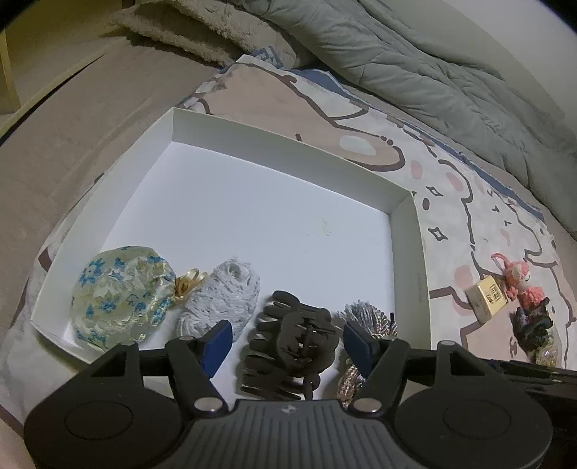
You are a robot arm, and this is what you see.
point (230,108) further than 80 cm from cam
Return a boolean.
false
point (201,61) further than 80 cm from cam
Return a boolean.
false
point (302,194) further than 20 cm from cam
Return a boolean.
true
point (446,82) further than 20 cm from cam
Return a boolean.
true
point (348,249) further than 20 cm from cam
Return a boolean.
true
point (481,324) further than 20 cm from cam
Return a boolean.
true
